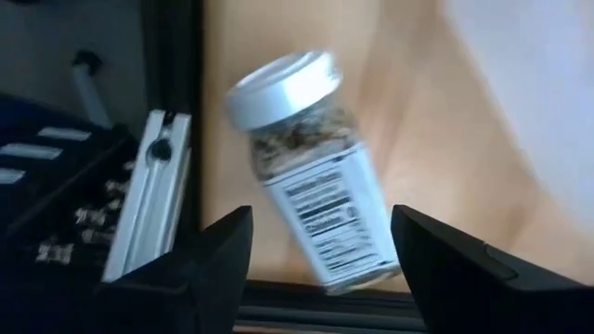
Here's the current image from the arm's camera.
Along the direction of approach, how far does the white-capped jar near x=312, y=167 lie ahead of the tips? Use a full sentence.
Moving straight along its axis, the tool tip reaches the level of the white-capped jar near x=312, y=167 after 5 mm.

